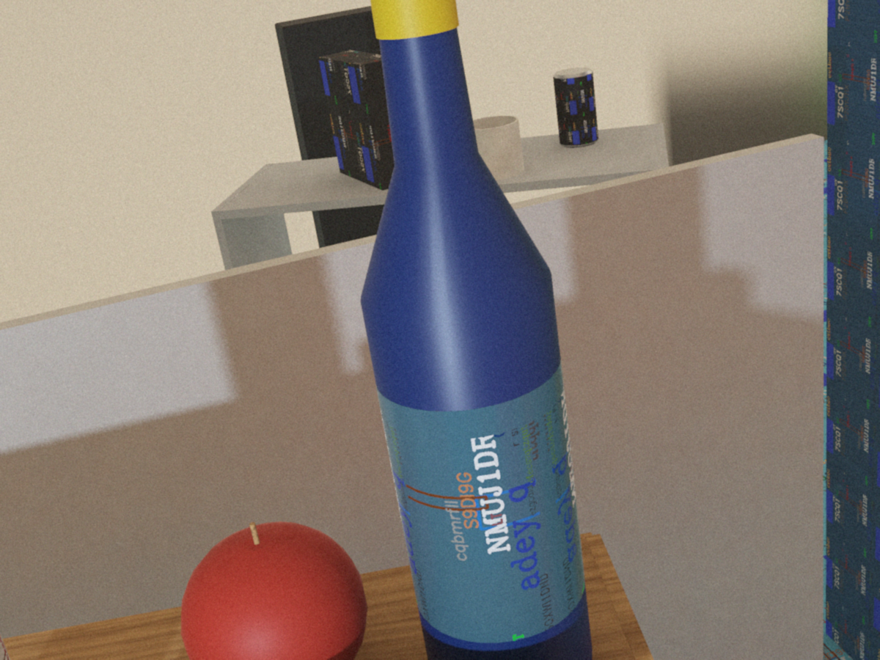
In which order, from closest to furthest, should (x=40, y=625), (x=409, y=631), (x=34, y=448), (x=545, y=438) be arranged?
(x=545, y=438) → (x=409, y=631) → (x=34, y=448) → (x=40, y=625)

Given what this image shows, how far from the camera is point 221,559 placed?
18.00 inches

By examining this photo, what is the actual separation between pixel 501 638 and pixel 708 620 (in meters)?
0.863

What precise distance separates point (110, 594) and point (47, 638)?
452 millimetres

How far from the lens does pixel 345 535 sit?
1.032m

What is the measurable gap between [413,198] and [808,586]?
1.040 metres

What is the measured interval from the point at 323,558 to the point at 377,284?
13.8 centimetres

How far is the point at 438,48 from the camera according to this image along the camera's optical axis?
36.3 cm

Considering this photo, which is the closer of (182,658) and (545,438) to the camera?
(545,438)

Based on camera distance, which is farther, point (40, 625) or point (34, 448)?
point (40, 625)

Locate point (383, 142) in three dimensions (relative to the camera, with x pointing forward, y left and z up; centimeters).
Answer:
(165.3, 8.9, 29.7)

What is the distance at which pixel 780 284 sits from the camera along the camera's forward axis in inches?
42.70

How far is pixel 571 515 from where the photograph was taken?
17.14 inches

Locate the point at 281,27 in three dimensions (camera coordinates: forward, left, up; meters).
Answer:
(2.498, 0.379, 0.725)

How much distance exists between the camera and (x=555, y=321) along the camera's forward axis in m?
0.410

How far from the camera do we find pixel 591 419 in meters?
1.072

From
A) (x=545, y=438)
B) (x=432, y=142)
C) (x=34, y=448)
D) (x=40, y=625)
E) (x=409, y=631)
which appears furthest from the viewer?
(x=40, y=625)

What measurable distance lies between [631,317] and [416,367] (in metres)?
0.686

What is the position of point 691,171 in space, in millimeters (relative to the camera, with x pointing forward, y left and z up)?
(1008, -243, 153)

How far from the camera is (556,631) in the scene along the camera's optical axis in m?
0.441

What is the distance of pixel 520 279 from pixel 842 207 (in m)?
1.620

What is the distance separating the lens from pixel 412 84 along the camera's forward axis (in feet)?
1.203

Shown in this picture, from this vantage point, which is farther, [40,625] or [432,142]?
[40,625]
